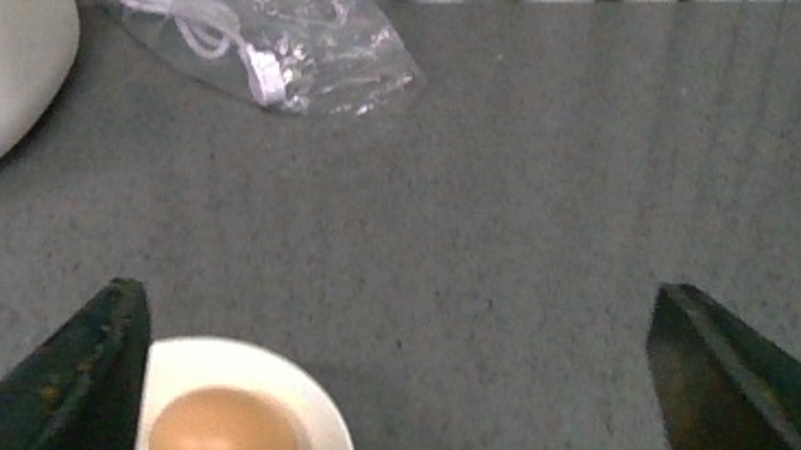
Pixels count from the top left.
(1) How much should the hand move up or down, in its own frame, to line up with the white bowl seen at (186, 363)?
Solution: Down by 0.176 m.
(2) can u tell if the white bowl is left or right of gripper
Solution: Left.
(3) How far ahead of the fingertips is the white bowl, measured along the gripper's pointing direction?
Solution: 0.159 m.
